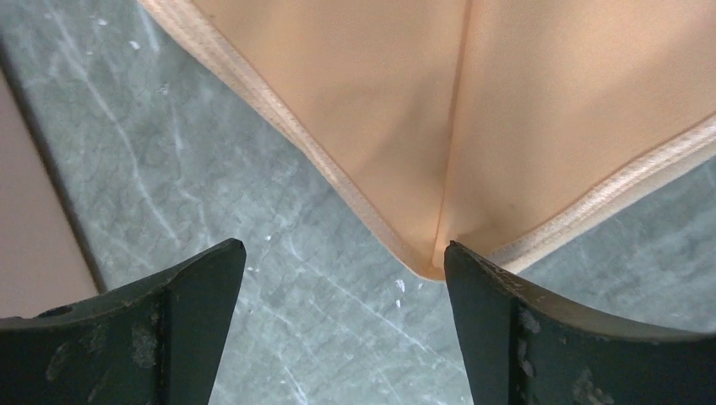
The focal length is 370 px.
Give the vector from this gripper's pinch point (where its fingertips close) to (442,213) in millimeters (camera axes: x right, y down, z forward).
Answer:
(41, -14, 2)

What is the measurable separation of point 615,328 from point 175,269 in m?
0.109

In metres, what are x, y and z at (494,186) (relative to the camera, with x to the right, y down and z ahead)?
(0.053, -0.007, 0.141)

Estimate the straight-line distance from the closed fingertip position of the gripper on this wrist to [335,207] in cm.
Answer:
2.8

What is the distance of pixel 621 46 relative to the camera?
114mm

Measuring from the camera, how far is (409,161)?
0.147 metres

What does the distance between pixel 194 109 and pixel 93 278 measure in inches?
6.22

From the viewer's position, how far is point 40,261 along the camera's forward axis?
0.632 feet

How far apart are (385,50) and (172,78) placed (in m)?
0.095

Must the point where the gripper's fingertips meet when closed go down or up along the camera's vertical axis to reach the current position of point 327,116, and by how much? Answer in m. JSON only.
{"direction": "up", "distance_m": 0.053}

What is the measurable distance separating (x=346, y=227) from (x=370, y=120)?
0.182 feet

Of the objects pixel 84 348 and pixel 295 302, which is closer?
pixel 84 348

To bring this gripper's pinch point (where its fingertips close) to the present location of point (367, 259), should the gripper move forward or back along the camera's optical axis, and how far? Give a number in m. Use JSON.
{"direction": "forward", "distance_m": 0.032}

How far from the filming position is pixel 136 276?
229 mm

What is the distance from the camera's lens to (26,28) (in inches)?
6.43

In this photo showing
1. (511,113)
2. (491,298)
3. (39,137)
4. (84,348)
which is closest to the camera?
(84,348)

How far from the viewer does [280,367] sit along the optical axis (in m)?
0.241

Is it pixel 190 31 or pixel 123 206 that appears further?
pixel 123 206

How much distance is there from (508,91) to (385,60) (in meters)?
0.045

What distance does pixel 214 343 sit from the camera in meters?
0.120

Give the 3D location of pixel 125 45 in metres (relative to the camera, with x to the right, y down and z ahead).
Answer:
(-0.101, -0.069, 0.157)

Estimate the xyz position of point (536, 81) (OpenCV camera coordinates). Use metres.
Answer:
(0.061, -0.042, 0.123)

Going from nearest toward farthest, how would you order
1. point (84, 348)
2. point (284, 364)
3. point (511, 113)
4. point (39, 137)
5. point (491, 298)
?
point (84, 348) → point (491, 298) → point (511, 113) → point (39, 137) → point (284, 364)

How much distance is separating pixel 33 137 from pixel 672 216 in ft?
0.994

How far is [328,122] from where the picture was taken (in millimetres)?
148

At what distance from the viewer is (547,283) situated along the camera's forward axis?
6.49 inches

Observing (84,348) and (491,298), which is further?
(491,298)
